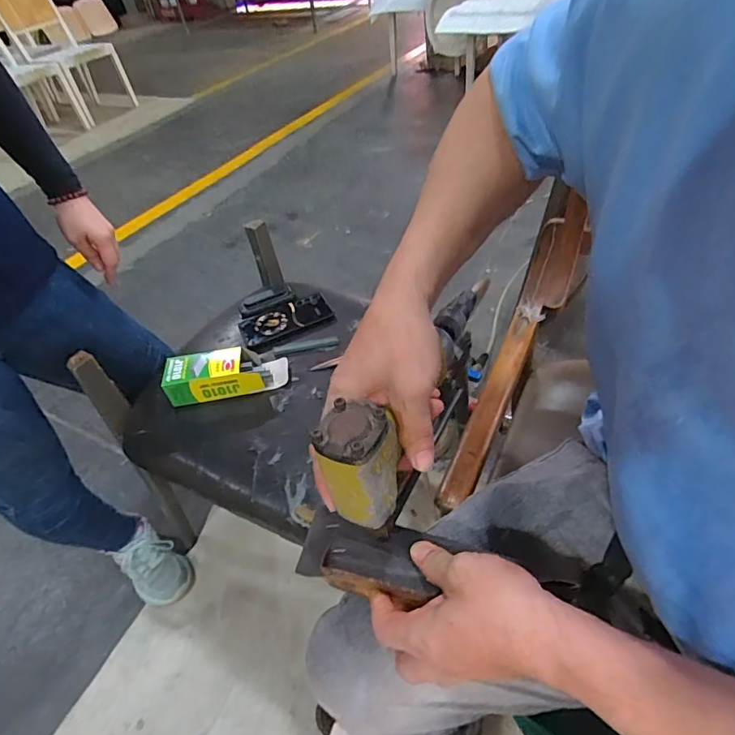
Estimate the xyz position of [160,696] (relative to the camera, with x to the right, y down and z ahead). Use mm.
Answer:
(-382, 606, 886)

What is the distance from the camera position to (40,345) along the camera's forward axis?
0.663 meters

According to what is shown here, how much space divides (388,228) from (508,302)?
0.782 m

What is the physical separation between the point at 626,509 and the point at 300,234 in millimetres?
1896

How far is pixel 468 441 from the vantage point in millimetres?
575

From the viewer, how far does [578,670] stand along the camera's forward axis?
0.267 m

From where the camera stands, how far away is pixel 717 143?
20.3 cm

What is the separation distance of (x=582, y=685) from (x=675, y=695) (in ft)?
0.147

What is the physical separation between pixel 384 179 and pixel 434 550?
92.09 inches

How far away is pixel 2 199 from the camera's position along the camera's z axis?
0.626 metres

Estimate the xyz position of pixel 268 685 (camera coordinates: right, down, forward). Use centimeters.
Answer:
(-18.1, 58.1, 87.6)

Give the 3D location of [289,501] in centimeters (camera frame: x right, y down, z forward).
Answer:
(-10.1, 17.4, 62.1)

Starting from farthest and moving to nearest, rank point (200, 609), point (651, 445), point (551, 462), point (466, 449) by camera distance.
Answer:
point (200, 609), point (466, 449), point (551, 462), point (651, 445)

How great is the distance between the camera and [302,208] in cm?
224.9

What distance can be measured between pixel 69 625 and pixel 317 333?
828 mm

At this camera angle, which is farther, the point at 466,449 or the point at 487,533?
the point at 466,449

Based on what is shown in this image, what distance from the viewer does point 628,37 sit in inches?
9.07

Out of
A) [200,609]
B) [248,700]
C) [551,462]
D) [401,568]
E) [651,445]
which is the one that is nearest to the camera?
[651,445]

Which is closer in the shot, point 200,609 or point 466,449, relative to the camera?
point 466,449

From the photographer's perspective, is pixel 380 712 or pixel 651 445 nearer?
pixel 651 445

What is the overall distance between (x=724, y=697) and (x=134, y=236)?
2433 millimetres

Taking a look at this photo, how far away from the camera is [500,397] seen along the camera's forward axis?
0.636 metres

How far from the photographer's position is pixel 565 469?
476mm
